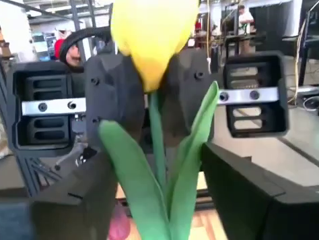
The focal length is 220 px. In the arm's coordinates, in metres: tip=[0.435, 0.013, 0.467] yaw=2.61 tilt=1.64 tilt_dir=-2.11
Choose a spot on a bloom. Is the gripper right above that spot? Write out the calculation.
Bloom: pixel (153, 31)
Spot straight below the gripper: (157, 155)
Error right in the image ≈ 0.004 m
Error up in the image ≈ 0.003 m
Image right, in the arm's axes = (cos(yaw), sin(yaw)) = (cos(2.61), sin(2.61)) = (-0.862, 0.507)
Image up, in the arm's axes = (-sin(yaw), cos(yaw)) = (-0.507, -0.862)
Move = error right * image right + error up * image up = 0.004 * (-0.862, 0.507) + 0.003 * (-0.507, -0.862) = (-0.005, -0.001) m
Goal = tip + move = (0.435, 0.013) + (-0.005, -0.001) = (0.430, 0.012) m
Distance to move = sqrt((-0.005)^2 + (-0.001)^2) = 0.005 m
Lined up (within 0.02 m)? 0.005 < 0.02, so yes
